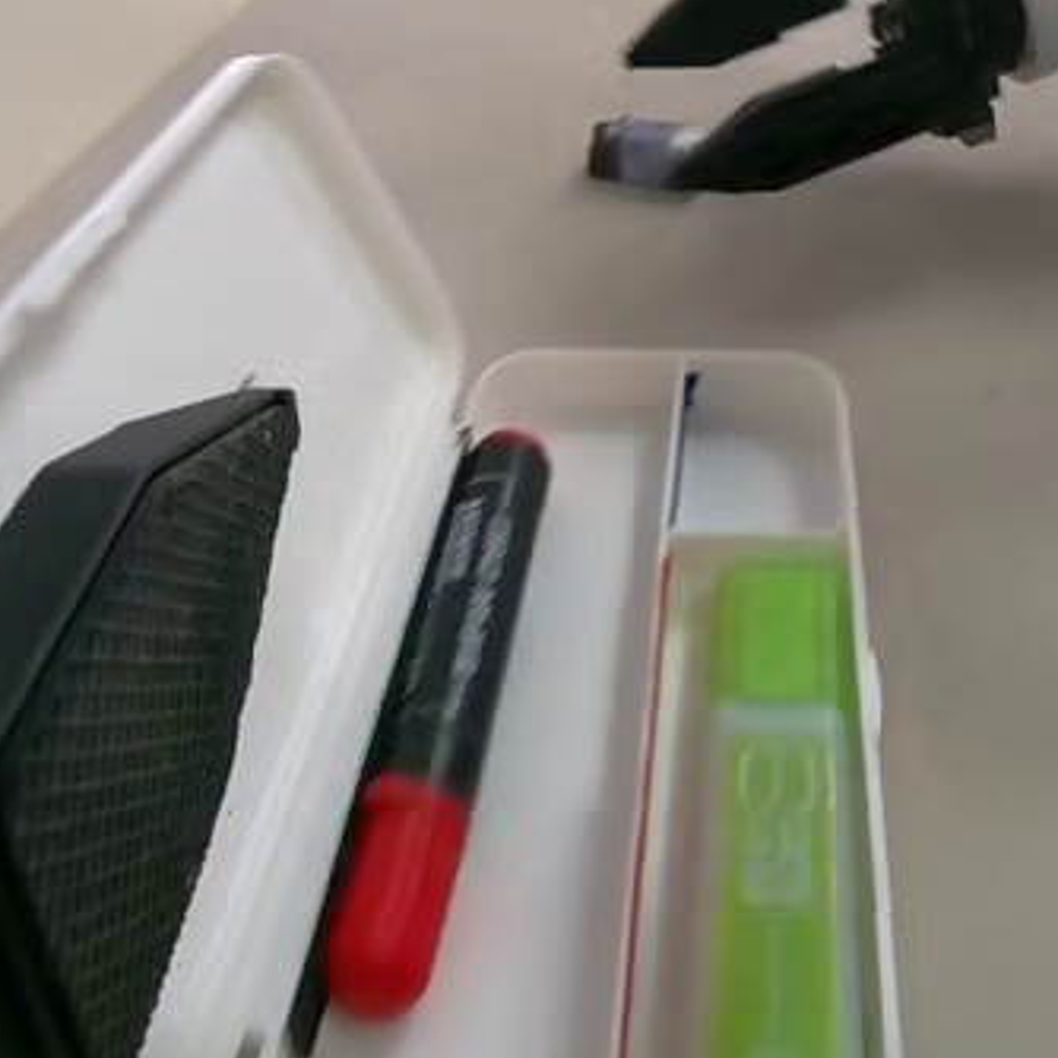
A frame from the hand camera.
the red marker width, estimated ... 0.8 inches
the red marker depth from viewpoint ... 8.8 inches
